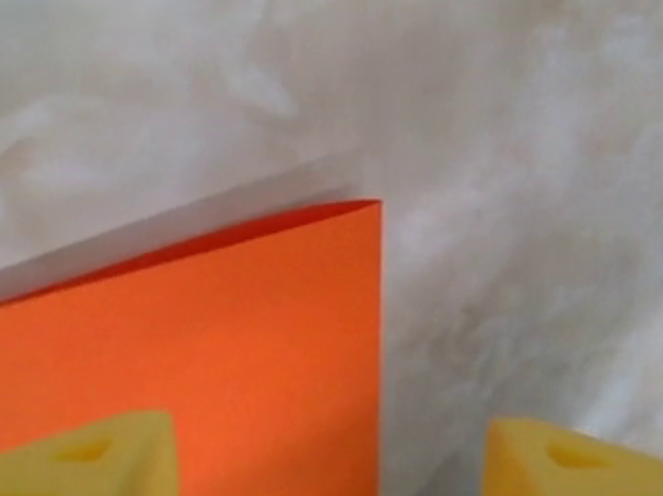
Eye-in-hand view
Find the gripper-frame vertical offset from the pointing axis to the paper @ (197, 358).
Down: 2.8 cm.
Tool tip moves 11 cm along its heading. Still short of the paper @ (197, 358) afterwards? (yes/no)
No.
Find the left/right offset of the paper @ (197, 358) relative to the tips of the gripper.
Left: 2.6 cm.
